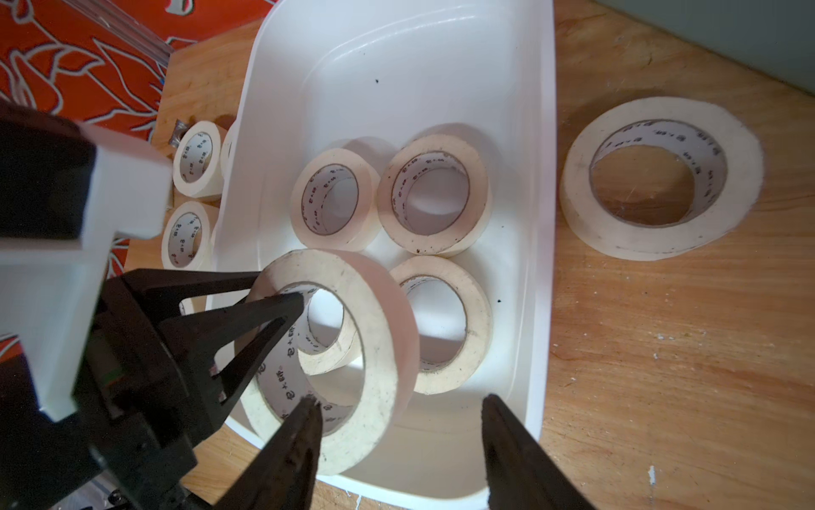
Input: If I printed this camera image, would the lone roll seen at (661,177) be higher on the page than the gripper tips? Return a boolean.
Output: True.
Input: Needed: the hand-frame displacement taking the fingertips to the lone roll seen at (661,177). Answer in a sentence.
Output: Measured from the fingertips in the gripper frame, the lone roll seen at (661,177) lies 0.223 m to the right, 0.031 m up and 0.183 m forward.
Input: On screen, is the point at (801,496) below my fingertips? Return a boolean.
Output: True.
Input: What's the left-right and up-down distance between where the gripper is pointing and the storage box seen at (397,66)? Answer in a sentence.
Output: To center the storage box seen at (397,66) on the tool axis, the gripper moves 0.006 m to the left and 0.121 m up.
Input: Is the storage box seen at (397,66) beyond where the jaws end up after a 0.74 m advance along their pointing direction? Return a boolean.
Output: False
